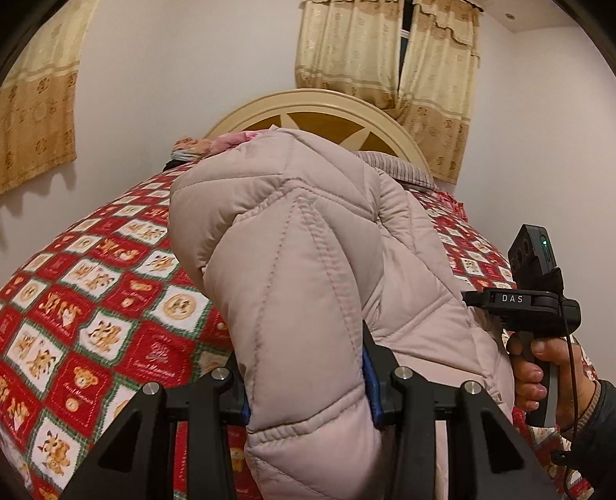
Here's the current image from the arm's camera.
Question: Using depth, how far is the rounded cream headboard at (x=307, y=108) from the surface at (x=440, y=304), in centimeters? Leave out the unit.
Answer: 170.3

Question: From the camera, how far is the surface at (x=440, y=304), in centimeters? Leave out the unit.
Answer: 13.0

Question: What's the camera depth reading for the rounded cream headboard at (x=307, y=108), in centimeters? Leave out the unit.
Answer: 148.3

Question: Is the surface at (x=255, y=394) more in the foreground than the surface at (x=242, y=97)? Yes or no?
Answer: Yes

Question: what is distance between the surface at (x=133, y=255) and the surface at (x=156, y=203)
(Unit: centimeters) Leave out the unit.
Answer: 28.5

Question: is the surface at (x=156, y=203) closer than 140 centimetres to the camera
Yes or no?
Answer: Yes

